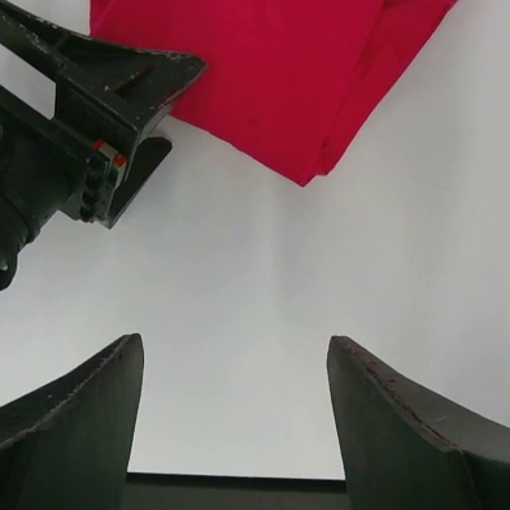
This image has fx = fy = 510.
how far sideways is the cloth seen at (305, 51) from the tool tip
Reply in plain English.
It comes to 0.046 meters to the right.

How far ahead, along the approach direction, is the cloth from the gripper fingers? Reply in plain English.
Estimated 0.251 meters.

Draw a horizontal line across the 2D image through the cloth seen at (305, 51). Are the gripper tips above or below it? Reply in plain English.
The gripper tips appear below the cloth seen at (305, 51) in the 2D image.

